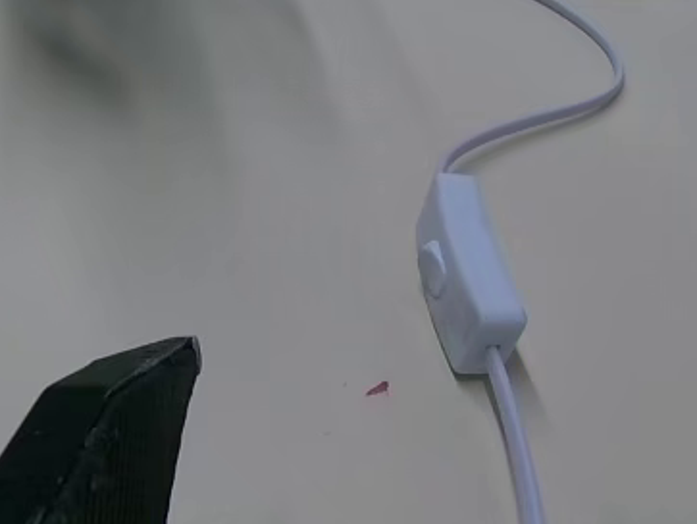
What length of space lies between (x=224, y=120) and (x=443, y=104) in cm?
8.1

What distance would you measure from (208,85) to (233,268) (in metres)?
0.088

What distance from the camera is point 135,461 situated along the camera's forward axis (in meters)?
0.079

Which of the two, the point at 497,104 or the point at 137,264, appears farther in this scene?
the point at 497,104

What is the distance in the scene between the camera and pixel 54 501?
6.2 cm

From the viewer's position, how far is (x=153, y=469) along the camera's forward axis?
0.085 meters

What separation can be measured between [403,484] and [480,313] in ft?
0.153

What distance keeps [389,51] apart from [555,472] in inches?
7.22

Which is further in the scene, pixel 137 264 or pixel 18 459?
pixel 137 264

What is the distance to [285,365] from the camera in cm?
20.5

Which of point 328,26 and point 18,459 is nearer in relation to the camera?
point 18,459

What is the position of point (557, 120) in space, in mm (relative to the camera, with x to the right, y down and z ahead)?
(79, -53, 285)

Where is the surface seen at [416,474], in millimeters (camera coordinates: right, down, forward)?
(17, 53, 187)

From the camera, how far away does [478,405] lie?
0.202m

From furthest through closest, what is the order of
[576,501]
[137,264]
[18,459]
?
[137,264] > [576,501] > [18,459]

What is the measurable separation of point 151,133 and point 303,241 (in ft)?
0.229

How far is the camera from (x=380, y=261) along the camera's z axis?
23.2cm

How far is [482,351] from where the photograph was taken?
0.198 m

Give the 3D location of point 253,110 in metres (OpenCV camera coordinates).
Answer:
(-0.034, -0.054, 0.273)

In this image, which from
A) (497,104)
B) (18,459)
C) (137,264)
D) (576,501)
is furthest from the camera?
(497,104)

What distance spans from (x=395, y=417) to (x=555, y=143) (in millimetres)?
132

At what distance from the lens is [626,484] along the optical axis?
0.189m

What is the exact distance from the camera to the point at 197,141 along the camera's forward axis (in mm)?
260
